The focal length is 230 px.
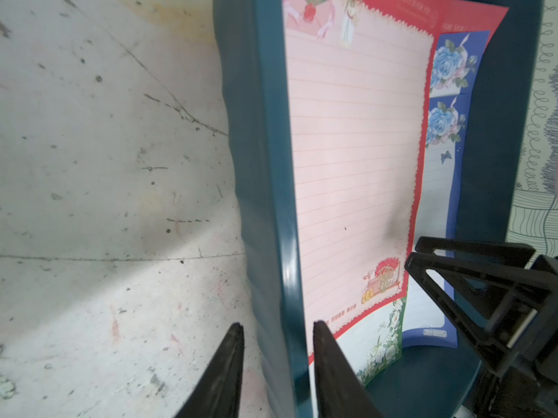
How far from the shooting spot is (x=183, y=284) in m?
0.13

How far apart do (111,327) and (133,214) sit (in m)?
0.05

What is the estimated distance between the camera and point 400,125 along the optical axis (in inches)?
7.40

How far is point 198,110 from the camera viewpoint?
0.12 meters

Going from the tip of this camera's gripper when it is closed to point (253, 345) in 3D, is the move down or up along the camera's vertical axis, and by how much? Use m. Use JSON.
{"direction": "down", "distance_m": 0.039}

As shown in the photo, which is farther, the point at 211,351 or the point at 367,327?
the point at 367,327

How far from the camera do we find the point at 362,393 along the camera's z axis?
6.3 cm

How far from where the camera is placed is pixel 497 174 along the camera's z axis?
0.691 ft

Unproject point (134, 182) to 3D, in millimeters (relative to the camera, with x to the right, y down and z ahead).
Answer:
(-66, -11, 106)

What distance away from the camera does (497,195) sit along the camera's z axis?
0.21m

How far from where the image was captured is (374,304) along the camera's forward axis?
224 mm

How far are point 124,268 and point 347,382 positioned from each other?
0.10 metres

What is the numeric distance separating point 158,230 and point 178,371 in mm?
79

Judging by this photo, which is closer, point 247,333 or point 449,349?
point 247,333

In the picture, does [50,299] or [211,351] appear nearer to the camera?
[50,299]

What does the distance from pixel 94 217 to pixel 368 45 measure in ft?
0.57

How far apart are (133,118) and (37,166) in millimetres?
38

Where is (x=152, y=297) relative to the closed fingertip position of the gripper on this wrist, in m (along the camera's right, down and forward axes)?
(-0.064, -0.006, 0.024)

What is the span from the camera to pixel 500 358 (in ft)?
0.50

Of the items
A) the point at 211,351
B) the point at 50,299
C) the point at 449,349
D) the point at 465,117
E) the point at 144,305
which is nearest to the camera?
the point at 50,299

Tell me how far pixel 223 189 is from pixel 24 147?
0.08 meters

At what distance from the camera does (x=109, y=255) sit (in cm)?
10.6

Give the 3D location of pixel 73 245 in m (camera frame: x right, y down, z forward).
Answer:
(-0.086, 0.014, 0.099)

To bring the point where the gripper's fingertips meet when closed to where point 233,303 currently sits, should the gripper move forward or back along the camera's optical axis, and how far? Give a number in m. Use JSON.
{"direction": "forward", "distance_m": 0.051}

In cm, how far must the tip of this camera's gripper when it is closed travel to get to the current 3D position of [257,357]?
8.8

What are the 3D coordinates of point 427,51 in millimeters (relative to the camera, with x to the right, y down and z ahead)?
(117, -117, 183)

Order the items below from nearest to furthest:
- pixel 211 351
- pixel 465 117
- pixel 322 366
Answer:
pixel 322 366 → pixel 211 351 → pixel 465 117
